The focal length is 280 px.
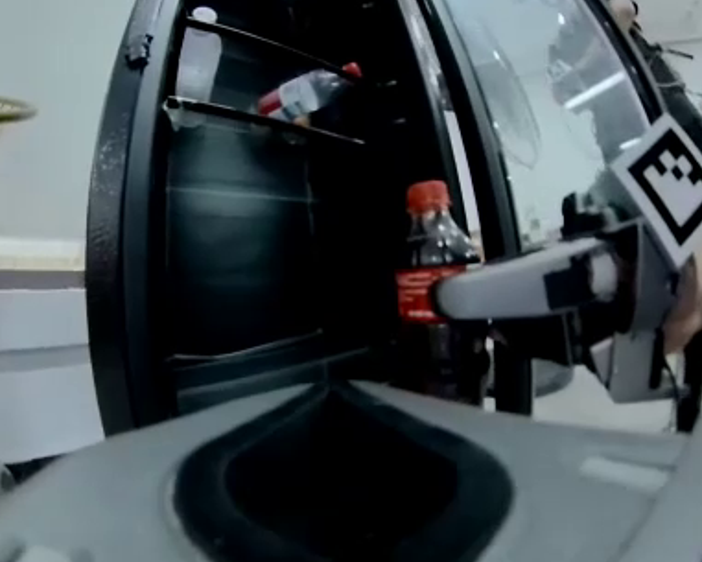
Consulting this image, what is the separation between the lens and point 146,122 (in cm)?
12.7

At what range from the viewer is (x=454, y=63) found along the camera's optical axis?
29.2 cm

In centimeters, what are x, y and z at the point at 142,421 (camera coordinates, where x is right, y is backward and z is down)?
(-11.5, -12.7, 8.4)

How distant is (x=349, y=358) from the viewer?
17.16 inches

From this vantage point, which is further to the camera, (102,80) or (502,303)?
(102,80)

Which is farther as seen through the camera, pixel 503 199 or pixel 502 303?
pixel 503 199

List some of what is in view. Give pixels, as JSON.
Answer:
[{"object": "glass fridge door", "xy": [548, 76]}]

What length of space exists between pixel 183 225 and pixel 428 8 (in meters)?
0.530

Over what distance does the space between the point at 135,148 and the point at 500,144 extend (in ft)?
1.175

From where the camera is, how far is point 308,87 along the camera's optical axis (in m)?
0.400

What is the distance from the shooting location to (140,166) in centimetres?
12.6

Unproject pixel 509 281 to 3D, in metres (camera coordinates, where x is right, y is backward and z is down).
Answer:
(0.080, -0.134, 0.001)

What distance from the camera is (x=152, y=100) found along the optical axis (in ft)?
0.418

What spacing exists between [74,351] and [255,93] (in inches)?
24.38

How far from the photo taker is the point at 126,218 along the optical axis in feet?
0.400

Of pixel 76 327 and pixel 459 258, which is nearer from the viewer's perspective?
pixel 459 258

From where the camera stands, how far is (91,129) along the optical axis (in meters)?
0.499

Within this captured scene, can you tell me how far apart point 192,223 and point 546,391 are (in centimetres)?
95.5
